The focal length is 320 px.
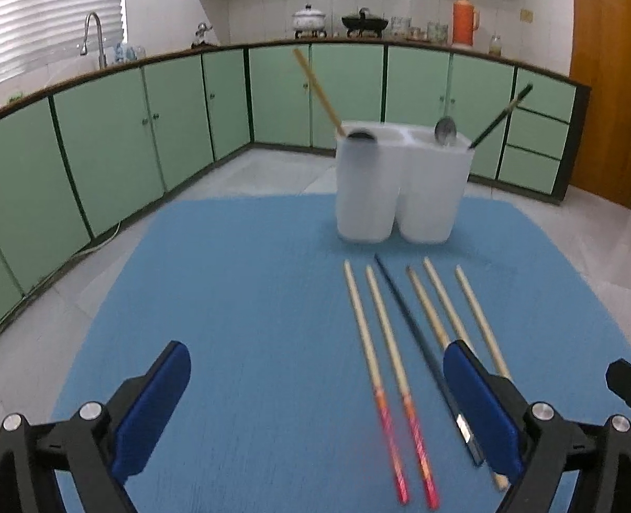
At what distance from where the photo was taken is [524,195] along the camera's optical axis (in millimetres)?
1618

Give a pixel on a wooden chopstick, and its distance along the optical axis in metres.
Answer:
[317,89], 0.284 metres

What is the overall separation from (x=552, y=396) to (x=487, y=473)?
94mm

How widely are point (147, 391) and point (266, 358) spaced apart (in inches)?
6.87

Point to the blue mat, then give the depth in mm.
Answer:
(220, 334), 266 mm

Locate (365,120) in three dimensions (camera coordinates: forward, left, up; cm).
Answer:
(180.9, -30.2, 82.2)

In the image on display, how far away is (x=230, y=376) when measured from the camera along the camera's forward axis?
0.760ft

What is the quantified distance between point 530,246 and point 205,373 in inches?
16.37

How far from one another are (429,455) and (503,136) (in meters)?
1.83

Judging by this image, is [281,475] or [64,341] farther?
[64,341]

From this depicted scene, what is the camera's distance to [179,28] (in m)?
1.76

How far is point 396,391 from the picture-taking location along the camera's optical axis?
21.8 cm

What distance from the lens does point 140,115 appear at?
1.25 m

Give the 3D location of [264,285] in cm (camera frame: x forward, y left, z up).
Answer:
(31.6, 5.0, -2.8)

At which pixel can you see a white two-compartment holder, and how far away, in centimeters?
(400, 187), 33.2 centimeters

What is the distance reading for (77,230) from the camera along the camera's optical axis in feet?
3.69

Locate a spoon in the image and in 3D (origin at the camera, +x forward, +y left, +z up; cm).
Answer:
(446, 129), at (33.7, -15.4, 15.0)

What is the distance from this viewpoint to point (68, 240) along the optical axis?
1089mm

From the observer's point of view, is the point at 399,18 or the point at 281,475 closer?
the point at 281,475

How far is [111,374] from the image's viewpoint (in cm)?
22.4

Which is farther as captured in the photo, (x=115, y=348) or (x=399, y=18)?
(x=399, y=18)
